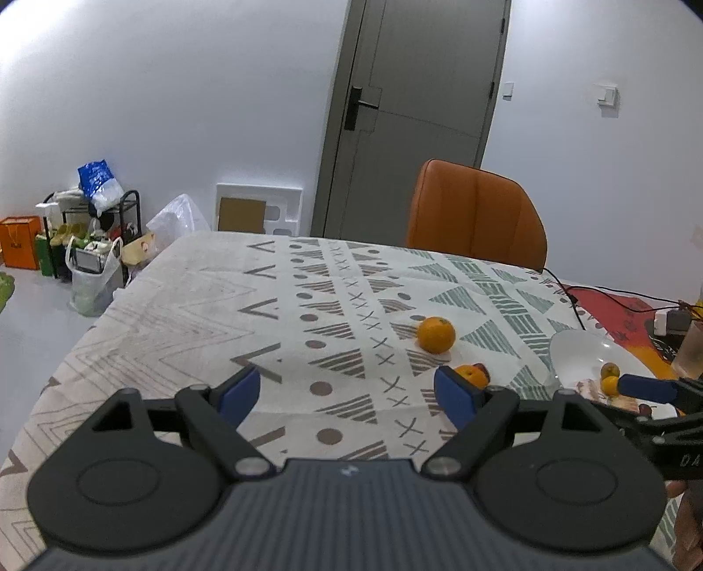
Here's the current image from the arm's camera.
In terms of the image's left and right, which way does the patterned cloth at (325, 316) go to reach the larger orange at (435, 332)? right
Is the larger orange at (435, 332) narrow enough for a 2 cm grip? True or false? false
